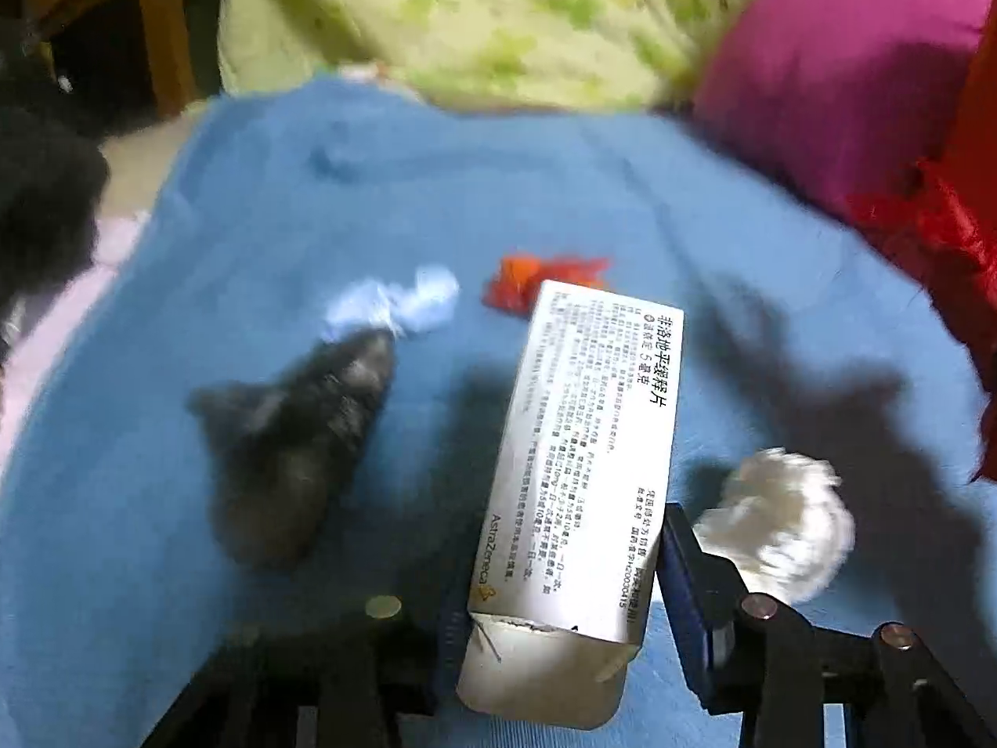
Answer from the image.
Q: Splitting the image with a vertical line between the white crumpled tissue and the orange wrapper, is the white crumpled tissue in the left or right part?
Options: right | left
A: right
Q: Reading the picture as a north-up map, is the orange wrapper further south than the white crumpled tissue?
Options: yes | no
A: no
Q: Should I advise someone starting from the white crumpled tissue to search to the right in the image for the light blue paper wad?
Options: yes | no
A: no
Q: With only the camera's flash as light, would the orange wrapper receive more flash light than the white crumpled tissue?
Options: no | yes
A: no
